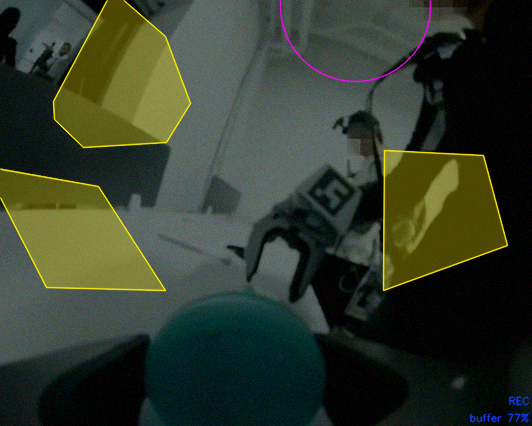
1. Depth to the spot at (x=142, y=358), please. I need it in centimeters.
5.2 cm
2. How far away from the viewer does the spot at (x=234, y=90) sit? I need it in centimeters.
154.1 cm
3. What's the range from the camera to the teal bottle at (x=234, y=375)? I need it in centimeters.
4.9 cm
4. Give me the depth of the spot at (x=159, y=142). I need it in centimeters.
52.9 cm
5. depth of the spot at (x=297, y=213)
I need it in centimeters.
26.5 cm
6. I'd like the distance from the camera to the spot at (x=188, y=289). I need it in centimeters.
20.7 cm
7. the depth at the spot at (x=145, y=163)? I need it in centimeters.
49.9 cm
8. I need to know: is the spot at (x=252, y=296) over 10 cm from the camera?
No
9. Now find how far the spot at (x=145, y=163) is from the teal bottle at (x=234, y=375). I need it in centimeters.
62.0 cm
